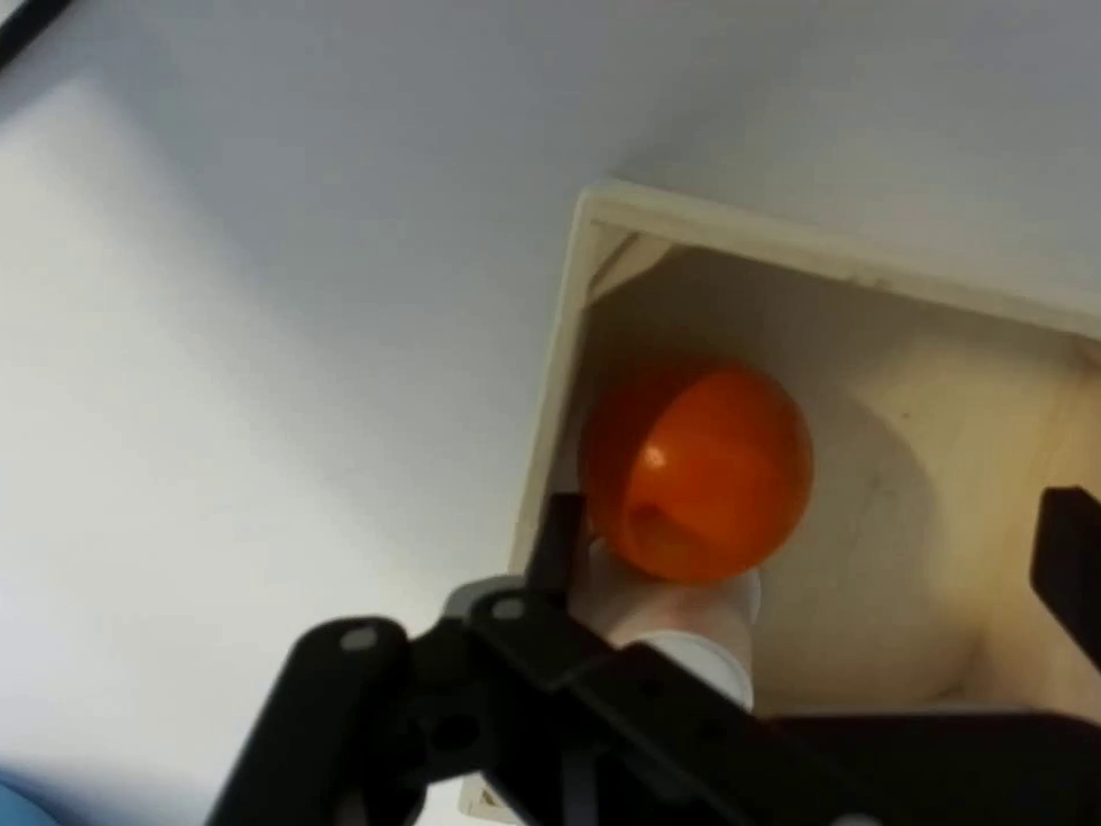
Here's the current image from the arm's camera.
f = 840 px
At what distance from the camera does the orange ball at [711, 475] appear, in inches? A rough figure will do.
roughly 6in
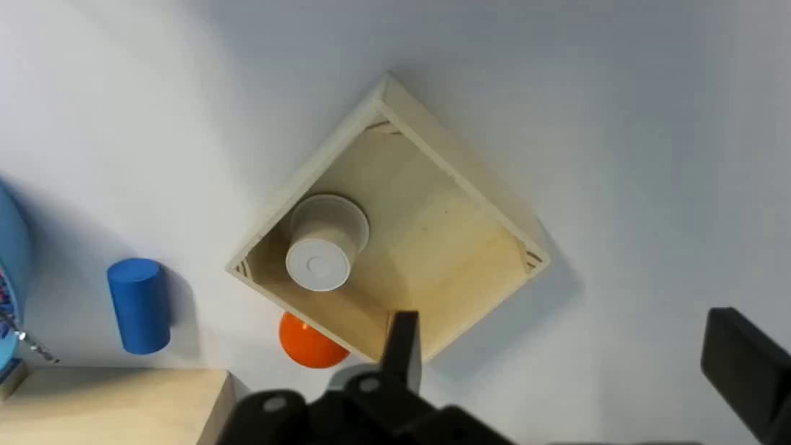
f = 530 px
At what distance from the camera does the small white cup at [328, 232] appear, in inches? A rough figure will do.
roughly 12in
